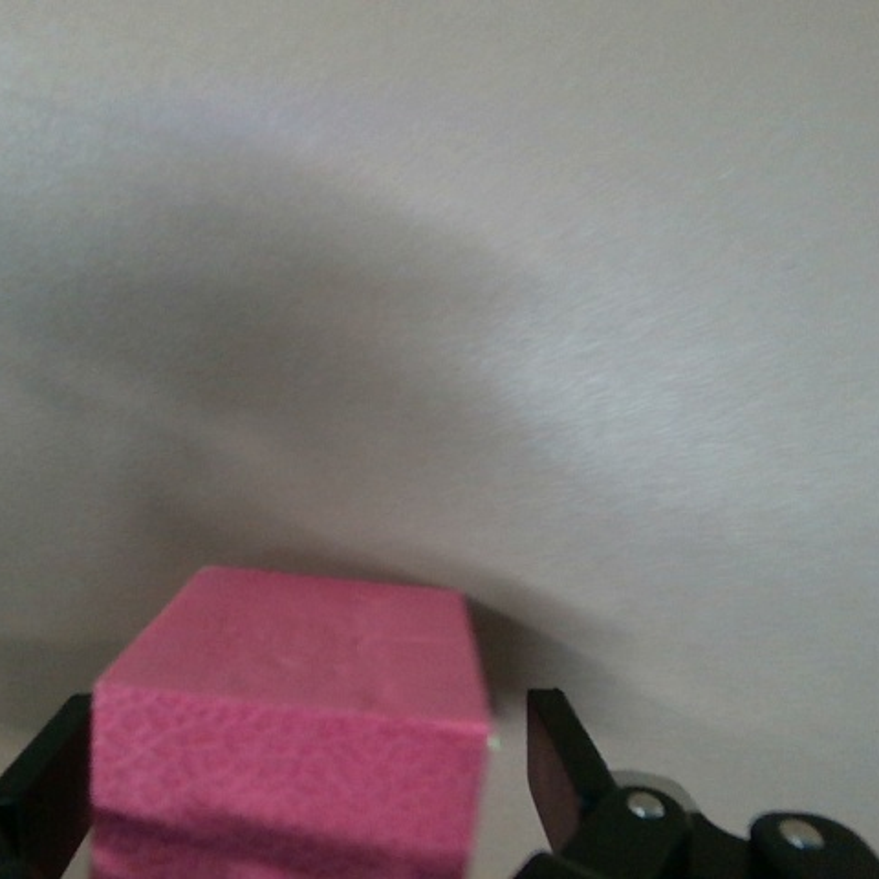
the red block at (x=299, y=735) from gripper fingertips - 6.3 cm
